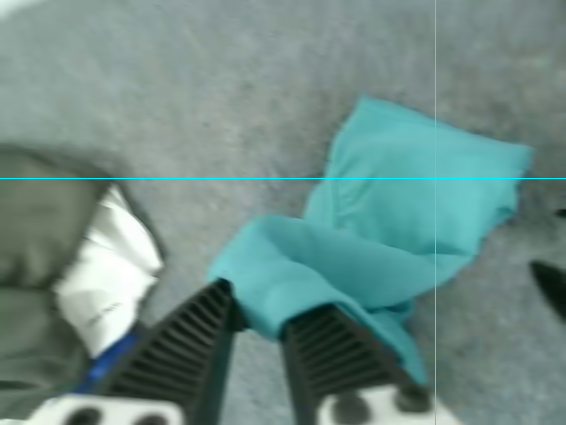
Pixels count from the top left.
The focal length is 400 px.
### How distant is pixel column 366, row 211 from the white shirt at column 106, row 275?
18.5 cm

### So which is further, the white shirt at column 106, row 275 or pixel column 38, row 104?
pixel column 38, row 104

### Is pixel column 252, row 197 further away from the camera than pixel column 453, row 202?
yes

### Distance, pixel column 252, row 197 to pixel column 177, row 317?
20.9 cm

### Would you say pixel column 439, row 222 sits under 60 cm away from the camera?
yes

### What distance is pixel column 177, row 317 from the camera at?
10.3 cm

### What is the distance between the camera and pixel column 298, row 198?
30.3 cm

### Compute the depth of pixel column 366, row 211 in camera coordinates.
26.6 cm

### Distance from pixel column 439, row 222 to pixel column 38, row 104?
33.9 cm

